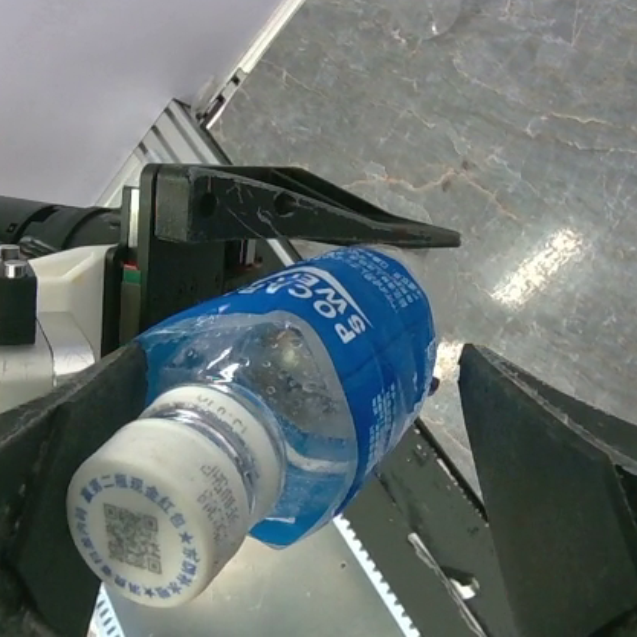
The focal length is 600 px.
1. If the image were cropped to keep only x < width / 2, would the printed code be cut out?
No
2. Which way should a virtual pan shift the view, right or left, so that the printed code drifts toward the centre?
Left
